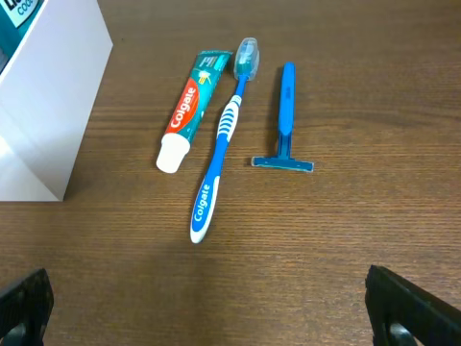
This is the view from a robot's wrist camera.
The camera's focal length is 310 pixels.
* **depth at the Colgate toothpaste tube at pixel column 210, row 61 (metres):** 0.285
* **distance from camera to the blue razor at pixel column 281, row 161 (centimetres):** 22.4
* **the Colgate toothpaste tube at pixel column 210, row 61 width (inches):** 0.9
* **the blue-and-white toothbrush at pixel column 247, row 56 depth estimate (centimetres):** 27.1
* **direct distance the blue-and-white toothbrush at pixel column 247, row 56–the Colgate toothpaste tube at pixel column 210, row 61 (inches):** 1.4
